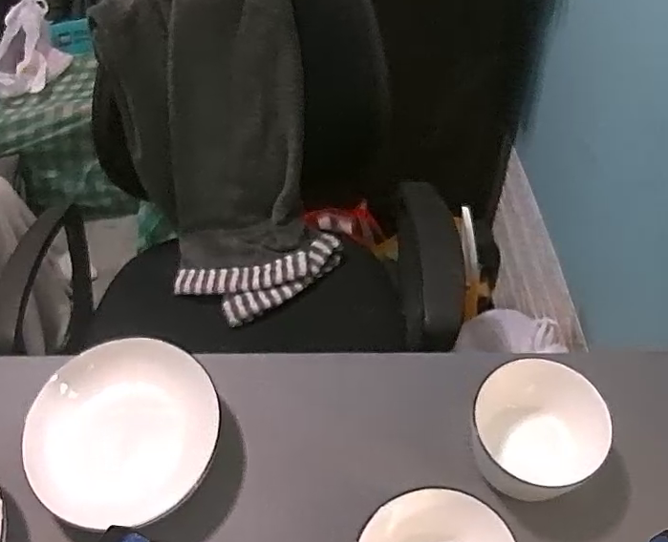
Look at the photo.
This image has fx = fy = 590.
Point (351, 380) is at a depth of 48 cm.
The z-distance from the camera to point (180, 121) is 71 cm.
In this photo, of point (495, 217) and point (75, 385), the one closer to the camera is point (75, 385).
From the viewpoint of this photo, point (34, 392) is 48 cm away.
The picture puts point (473, 111) at a depth of 108 cm.
Point (180, 121) and point (75, 385) are 38 cm apart.
Relative to the camera, point (517, 283) sits at a depth of 117 cm.
